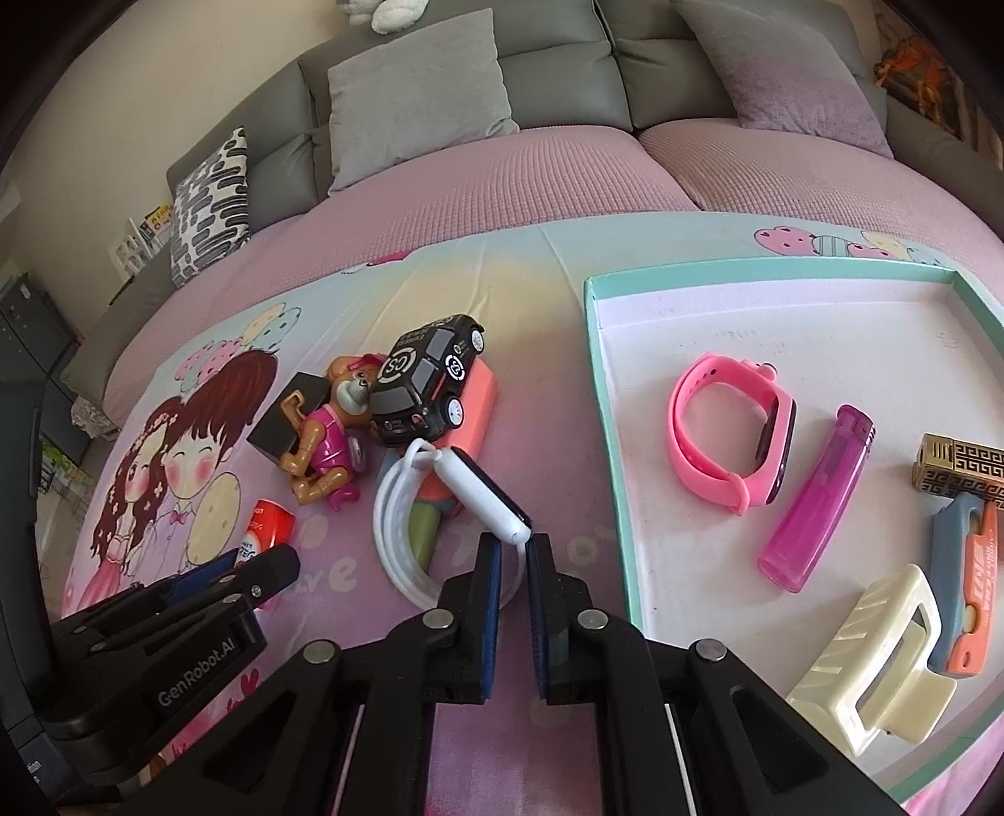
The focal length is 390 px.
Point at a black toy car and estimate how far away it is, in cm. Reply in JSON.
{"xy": [420, 383], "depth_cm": 13.4}
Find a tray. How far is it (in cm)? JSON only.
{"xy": [684, 562], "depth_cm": 11.4}
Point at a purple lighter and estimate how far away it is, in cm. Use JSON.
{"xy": [803, 533], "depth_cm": 9.6}
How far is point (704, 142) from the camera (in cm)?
38.4
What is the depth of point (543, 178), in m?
0.358
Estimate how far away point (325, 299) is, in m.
0.293
